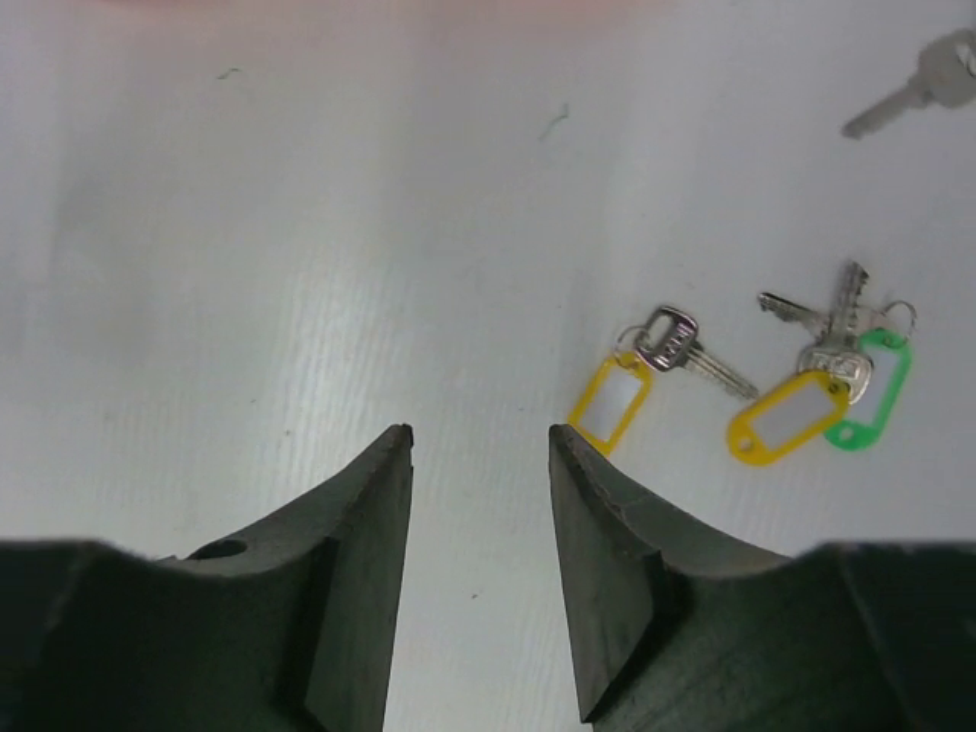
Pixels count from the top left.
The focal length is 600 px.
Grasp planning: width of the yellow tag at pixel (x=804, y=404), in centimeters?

2.4 cm

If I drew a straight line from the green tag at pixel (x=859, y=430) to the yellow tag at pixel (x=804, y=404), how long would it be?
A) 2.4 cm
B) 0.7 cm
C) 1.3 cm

A)

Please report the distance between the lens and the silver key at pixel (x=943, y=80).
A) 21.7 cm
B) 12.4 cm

A)

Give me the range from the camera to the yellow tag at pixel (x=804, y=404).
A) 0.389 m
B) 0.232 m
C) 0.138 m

B)

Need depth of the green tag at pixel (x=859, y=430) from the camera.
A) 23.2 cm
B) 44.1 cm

A)

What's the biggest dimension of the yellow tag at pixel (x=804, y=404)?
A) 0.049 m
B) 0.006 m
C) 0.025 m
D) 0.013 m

A)

